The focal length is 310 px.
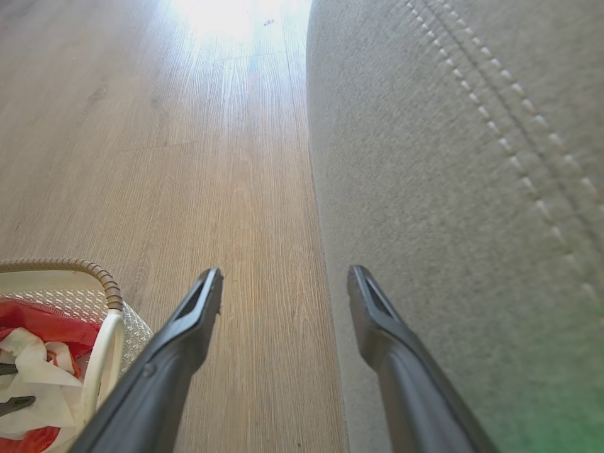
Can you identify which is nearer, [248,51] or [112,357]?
[112,357]

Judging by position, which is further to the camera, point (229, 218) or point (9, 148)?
point (9, 148)

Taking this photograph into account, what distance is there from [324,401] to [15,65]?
51.88 inches

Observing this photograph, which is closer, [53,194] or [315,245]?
[315,245]

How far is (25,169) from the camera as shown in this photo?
2.027 ft

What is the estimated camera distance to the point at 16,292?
0.29 metres

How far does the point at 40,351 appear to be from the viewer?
31.0 cm

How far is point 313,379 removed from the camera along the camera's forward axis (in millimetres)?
359

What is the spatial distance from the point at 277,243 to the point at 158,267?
0.595ft

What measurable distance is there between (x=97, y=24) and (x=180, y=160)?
861mm

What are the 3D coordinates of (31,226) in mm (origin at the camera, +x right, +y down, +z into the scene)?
(-485, 1, 523)

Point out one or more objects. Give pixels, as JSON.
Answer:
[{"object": "seat", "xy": [508, 189]}]

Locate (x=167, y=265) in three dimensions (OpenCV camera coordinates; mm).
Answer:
(-201, 58, 456)

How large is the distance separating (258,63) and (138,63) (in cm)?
35.2

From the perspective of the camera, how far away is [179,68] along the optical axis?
30.77 inches

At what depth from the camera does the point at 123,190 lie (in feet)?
1.82

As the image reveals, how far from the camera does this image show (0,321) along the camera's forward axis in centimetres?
30.9

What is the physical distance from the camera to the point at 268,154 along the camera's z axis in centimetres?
57.4
